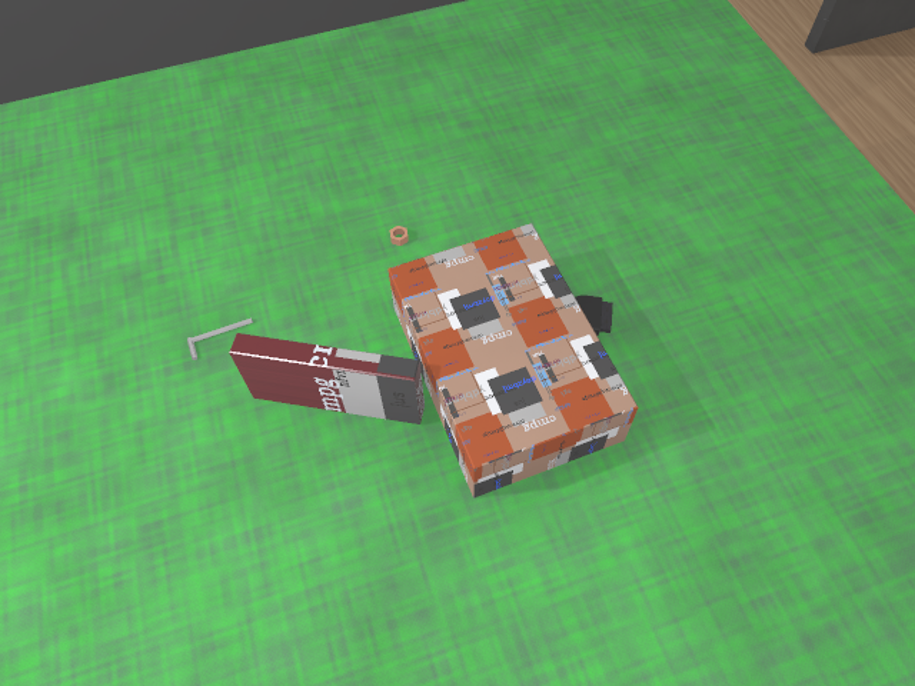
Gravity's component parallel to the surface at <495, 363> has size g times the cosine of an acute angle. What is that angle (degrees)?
90
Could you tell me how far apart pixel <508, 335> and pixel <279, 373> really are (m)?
0.142
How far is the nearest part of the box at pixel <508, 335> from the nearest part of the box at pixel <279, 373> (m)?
0.006
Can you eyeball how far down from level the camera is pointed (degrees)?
58
